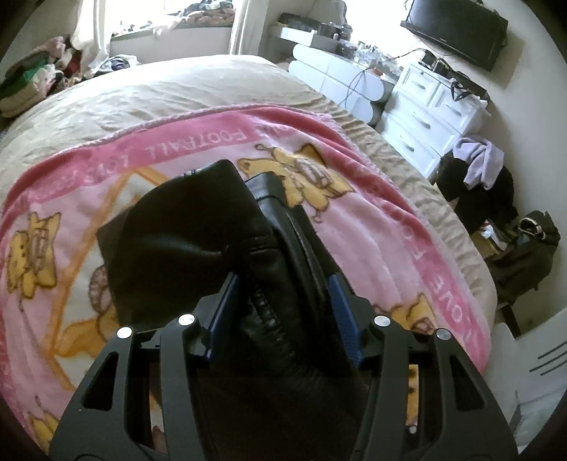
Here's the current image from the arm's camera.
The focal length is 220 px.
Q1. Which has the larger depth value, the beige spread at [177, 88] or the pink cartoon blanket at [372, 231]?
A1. beige spread

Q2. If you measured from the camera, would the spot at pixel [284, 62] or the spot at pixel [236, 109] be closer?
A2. spot at pixel [236, 109]

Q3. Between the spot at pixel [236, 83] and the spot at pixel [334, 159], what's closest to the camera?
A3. spot at pixel [334, 159]

